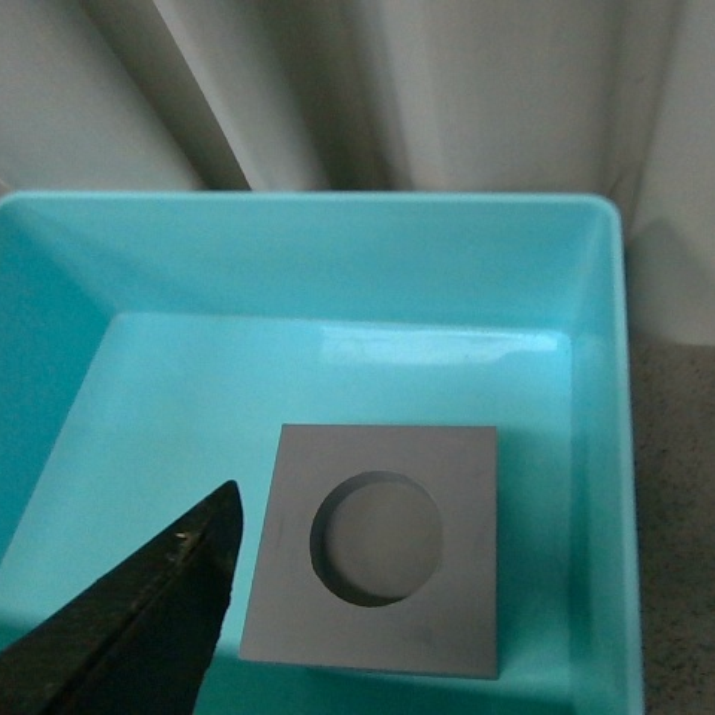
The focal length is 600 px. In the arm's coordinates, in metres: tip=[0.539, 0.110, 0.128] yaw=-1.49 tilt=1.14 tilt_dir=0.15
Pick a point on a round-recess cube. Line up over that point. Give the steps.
Round-recess cube: pixel (371, 560)
Spot straight below the gripper: (497, 636)
Error right in the image ≈ -0.047 m
Error up in the image ≈ 0.029 m
Image right, in the arm's axes = (cos(yaw), sin(yaw)) = (cos(-1.49), sin(-1.49)) = (0.081, -0.997)
Image up, in the arm's axes = (-sin(yaw), cos(yaw)) = (0.997, 0.081)
Move = error right * image right + error up * image up = -0.047 * (0.081, -0.997) + 0.029 * (0.997, 0.081) = (0.025, 0.049) m
Goal = tip + move = (0.539, 0.110) + (0.025, 0.049) = (0.564, 0.159) m
Length of the move = sqrt(0.025^2 + 0.049^2) = 0.055 m
Lined up before moving (within 0.02 m)? 0.055 >= 0.02, so no
